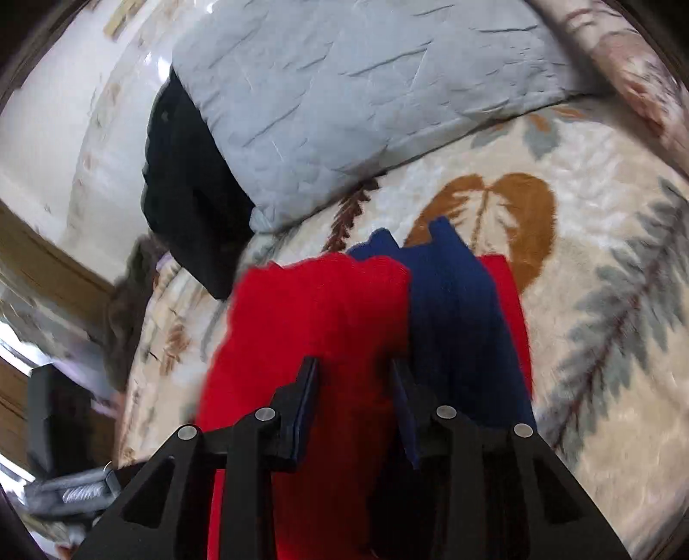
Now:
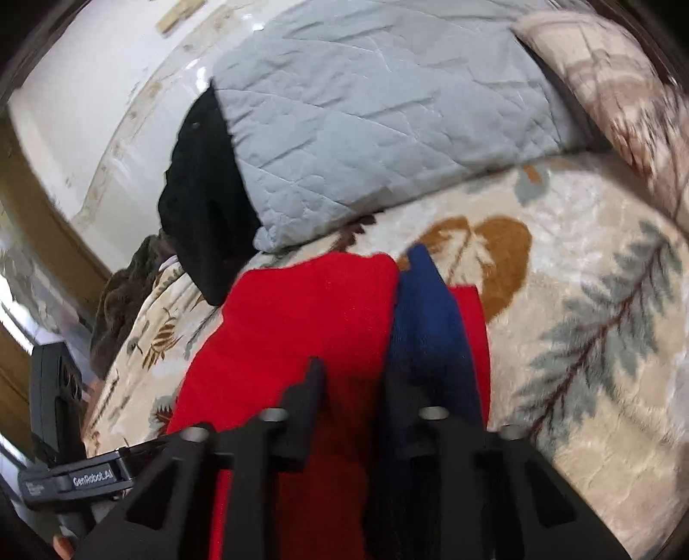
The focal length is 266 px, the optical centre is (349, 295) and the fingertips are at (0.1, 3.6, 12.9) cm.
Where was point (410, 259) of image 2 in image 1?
[430, 231]
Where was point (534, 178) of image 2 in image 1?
[543, 128]
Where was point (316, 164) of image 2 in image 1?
[305, 133]
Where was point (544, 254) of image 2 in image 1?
[569, 215]
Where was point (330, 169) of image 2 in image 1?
[322, 136]
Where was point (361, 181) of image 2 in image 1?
[358, 145]
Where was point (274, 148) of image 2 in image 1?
[255, 124]
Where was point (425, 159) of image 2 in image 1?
[425, 114]
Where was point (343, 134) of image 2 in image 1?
[331, 97]
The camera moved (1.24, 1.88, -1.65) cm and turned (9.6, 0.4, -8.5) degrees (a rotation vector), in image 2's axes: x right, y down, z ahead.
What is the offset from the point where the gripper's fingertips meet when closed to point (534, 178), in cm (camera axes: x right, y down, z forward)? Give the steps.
Same point in image 1: (543, 128)
Lens distortion: too large to triangulate
Estimated depth: about 20.0 cm
Right of the camera: about 18.5 cm
Down from the camera: about -11.7 cm
From the fingertips = (right, down, depth) - fingertips = (18.5, -11.7, 20.0) - (0.1, 3.6, 12.9) = (18.4, -15.3, 7.1) cm
Between the fingers? no
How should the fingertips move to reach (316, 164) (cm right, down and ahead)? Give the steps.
Same point in image 1: (305, 133)
Lens distortion: too large to triangulate
Estimated depth: about 26.1 cm
Right of the camera: about -3.5 cm
Down from the camera: about -14.1 cm
From the fingertips = (right, down, depth) - fingertips = (-3.5, -14.1, 26.1) - (0.1, 3.6, 12.9) = (-3.6, -17.7, 13.2) cm
Between the fingers? no
